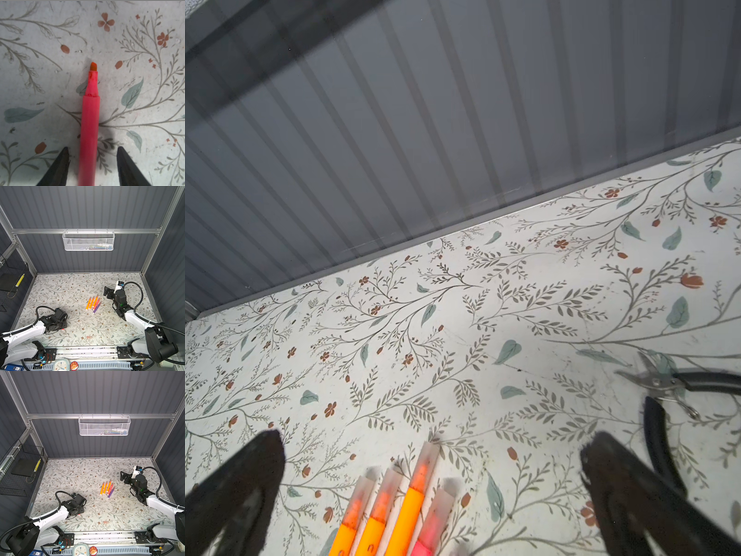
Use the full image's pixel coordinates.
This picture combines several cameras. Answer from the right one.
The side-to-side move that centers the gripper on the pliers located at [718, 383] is 19.9 centimetres right.
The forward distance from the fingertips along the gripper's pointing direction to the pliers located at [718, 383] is 9.6 centimetres.
